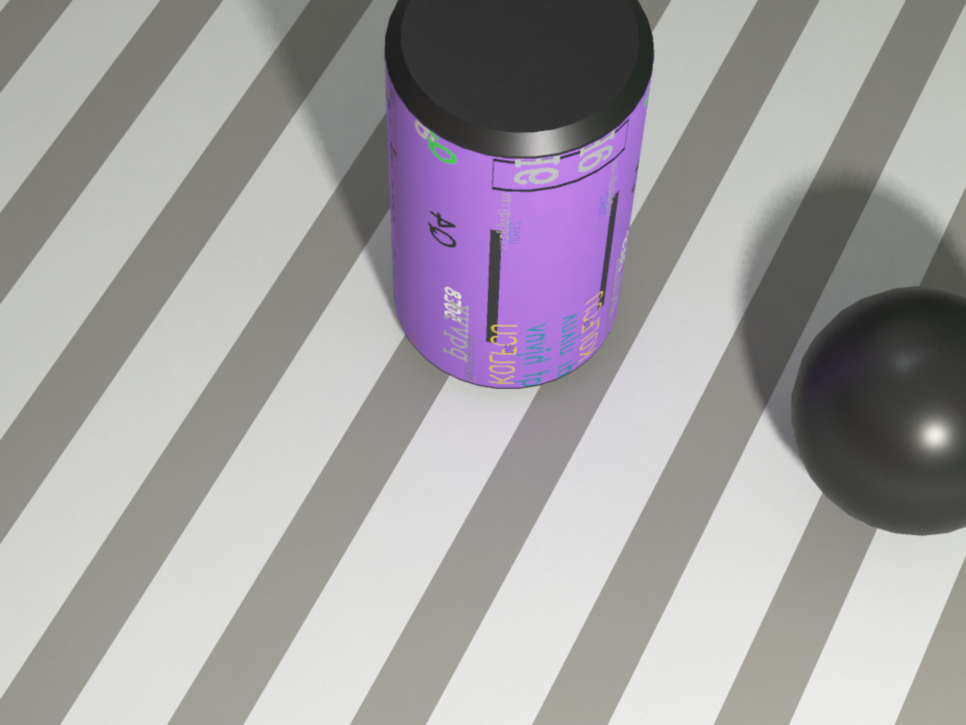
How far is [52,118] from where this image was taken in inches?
24.75

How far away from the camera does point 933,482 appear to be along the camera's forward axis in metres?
0.52

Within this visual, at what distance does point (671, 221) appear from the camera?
24.17 inches

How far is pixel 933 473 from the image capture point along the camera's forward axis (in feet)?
1.69

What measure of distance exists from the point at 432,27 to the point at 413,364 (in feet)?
0.41

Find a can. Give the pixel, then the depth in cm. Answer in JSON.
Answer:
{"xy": [512, 178], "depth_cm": 48.9}

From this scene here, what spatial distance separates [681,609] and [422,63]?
167mm

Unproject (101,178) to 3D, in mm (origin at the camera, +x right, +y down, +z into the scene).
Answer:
(-116, -56, 618)

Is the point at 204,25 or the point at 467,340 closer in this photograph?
the point at 467,340

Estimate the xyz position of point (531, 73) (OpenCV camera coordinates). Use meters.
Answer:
(0.012, -0.069, 0.488)

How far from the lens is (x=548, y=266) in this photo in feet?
1.72

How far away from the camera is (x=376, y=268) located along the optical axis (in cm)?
60.4

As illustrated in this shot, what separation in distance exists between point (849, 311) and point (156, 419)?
196 millimetres

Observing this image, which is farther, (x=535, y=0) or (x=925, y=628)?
(x=925, y=628)

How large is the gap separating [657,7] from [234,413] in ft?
0.64

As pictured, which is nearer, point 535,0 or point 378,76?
point 535,0

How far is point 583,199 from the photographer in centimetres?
50.4

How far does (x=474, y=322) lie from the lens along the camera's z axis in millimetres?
550
